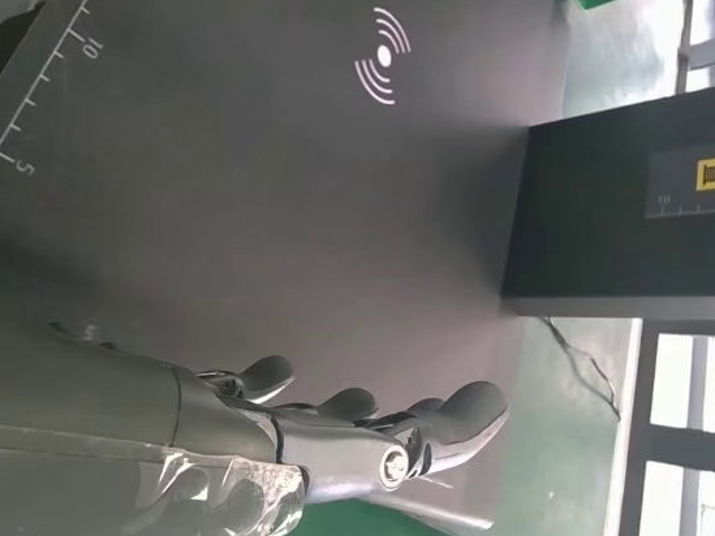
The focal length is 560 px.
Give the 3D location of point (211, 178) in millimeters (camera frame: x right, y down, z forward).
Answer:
(-58, -36, 223)

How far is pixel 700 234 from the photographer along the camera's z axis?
0.319 meters

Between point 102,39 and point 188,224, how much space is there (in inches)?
2.77

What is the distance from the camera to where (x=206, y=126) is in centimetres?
22.2

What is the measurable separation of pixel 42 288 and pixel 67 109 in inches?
2.31

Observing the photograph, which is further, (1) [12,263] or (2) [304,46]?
(2) [304,46]

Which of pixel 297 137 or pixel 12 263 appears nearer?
pixel 12 263

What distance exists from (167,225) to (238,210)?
3.3 centimetres

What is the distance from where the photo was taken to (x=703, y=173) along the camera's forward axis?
1.081 feet

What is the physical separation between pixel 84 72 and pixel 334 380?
0.168 m

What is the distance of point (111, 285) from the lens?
0.192m

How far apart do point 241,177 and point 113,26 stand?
2.82 inches

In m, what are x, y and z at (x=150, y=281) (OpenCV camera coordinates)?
(-0.075, 0.005, 0.202)

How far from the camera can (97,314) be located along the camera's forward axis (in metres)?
0.188

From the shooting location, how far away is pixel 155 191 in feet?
0.672

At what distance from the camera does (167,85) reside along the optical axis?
20.9cm

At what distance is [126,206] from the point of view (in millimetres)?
197

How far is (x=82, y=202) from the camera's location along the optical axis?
18.5 cm

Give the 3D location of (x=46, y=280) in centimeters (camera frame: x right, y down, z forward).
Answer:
(-9.9, 0.4, 17.7)

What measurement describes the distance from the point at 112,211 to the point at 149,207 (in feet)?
0.045

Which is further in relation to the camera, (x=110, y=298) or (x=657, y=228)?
(x=657, y=228)
